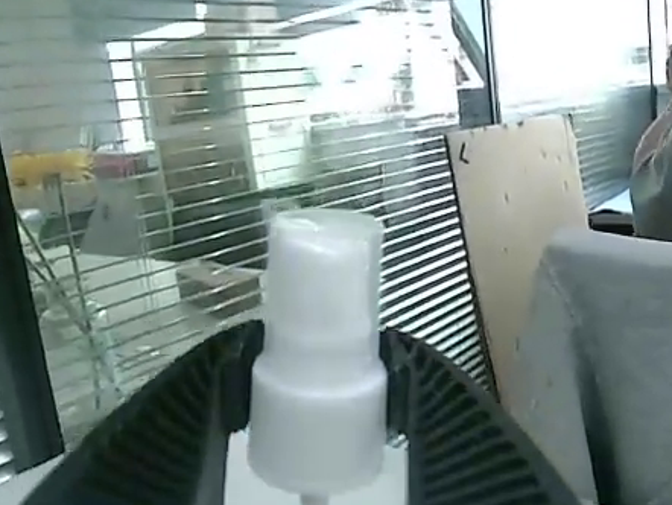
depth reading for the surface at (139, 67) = 85 centimetres
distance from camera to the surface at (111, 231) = 83 centimetres
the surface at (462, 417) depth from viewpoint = 10 centimetres
